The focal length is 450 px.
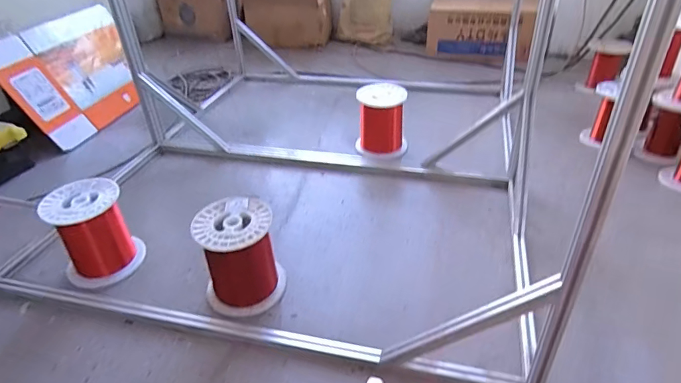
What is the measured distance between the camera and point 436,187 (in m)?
1.578

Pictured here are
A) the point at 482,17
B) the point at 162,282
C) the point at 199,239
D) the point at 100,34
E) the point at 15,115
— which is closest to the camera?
the point at 199,239

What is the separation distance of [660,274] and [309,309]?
0.963 m

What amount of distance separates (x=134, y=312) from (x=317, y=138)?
1.040 meters

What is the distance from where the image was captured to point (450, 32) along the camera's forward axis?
2.530 m

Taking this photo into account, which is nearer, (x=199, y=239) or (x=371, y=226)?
(x=199, y=239)

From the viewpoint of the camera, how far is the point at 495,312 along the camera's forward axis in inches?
32.33

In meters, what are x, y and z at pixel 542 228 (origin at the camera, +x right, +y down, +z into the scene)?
(0.658, 0.119, 1.442)

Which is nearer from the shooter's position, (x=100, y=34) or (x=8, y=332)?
(x=8, y=332)

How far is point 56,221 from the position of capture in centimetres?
116.0

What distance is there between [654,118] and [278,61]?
5.626ft

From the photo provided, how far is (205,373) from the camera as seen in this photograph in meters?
1.037

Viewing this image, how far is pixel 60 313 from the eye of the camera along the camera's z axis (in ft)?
3.898

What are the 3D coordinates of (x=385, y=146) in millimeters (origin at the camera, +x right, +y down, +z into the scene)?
(178, -179, 1749)

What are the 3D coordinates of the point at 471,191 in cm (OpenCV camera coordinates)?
(45.7, -0.1, 155.0)

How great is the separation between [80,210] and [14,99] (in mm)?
916

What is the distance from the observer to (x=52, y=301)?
1.220 meters

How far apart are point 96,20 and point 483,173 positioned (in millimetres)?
1853

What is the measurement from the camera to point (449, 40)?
256.5 cm

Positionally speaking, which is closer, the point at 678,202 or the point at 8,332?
the point at 8,332

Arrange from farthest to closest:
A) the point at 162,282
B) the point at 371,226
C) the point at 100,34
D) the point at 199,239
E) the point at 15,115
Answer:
the point at 100,34, the point at 15,115, the point at 371,226, the point at 162,282, the point at 199,239

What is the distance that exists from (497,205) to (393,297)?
20.65 inches

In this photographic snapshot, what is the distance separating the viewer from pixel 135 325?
3.773 feet
